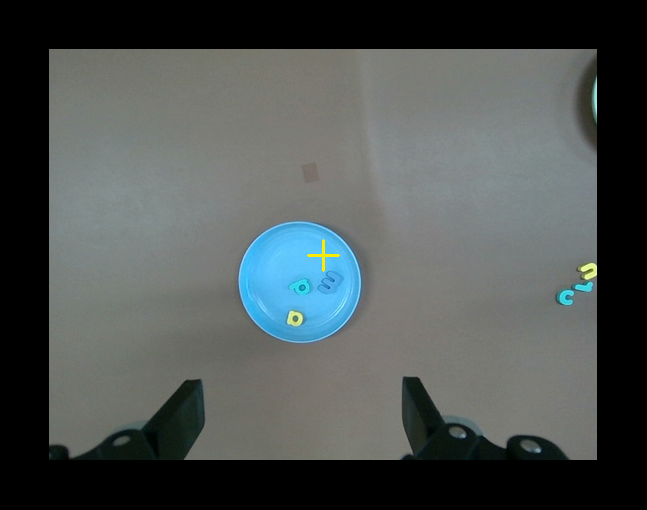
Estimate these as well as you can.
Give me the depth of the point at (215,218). 56.3 centimetres
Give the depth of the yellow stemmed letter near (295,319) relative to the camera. 56.3 centimetres
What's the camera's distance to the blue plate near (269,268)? 56.0 centimetres
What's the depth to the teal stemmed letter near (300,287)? 55.8 centimetres
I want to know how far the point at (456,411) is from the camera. 56.6 centimetres
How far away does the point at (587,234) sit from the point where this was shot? 52.5 centimetres
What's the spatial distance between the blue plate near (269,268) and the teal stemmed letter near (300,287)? 6.0 centimetres
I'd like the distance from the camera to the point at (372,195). 54.3 centimetres
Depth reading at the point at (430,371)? 56.3 centimetres
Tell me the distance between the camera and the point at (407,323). 55.8 centimetres
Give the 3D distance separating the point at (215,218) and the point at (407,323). 36.5 centimetres
